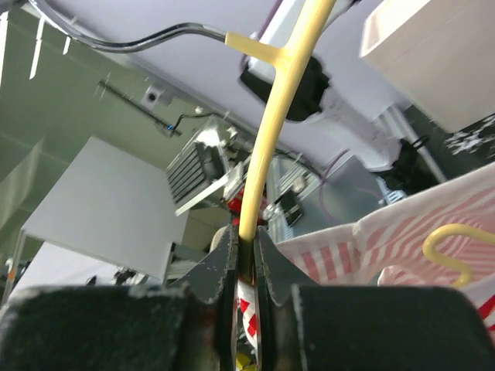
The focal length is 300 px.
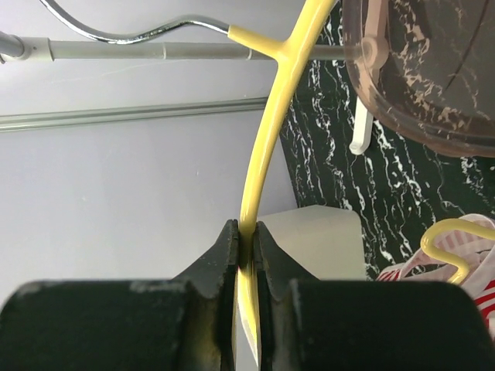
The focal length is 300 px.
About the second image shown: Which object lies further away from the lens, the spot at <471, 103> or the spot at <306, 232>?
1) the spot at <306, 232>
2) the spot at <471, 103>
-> 1
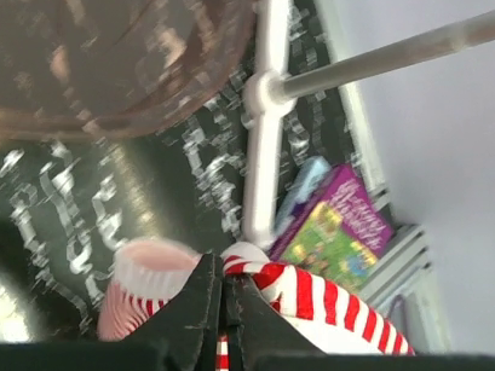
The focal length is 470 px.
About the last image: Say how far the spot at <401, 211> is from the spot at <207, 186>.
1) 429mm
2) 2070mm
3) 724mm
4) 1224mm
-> 1
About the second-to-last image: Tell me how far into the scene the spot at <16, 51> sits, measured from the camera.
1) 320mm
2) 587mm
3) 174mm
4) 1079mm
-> 1
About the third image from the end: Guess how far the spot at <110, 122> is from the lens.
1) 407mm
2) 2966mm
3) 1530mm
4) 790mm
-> 2
